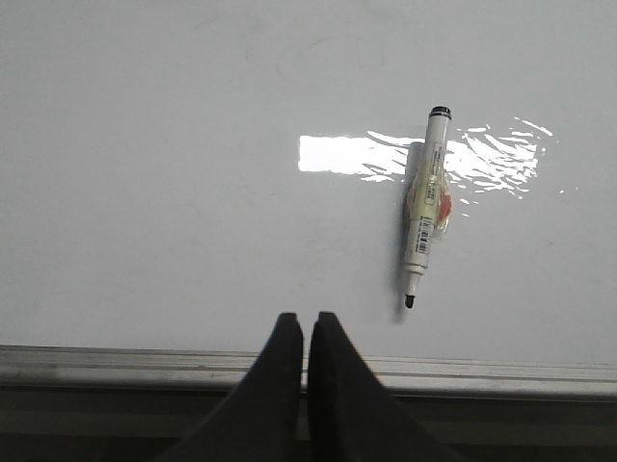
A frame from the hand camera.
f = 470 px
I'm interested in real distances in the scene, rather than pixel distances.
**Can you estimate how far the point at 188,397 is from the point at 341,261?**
approximately 12.2 centimeters

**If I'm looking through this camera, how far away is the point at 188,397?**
approximately 27.3 centimeters

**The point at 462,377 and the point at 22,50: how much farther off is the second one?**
approximately 4.9 centimeters

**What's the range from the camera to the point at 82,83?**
approximately 33.5 centimeters

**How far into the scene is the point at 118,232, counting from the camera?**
approximately 30.1 centimeters

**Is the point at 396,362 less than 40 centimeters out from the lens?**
yep

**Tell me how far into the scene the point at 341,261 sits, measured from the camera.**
approximately 31.1 centimeters

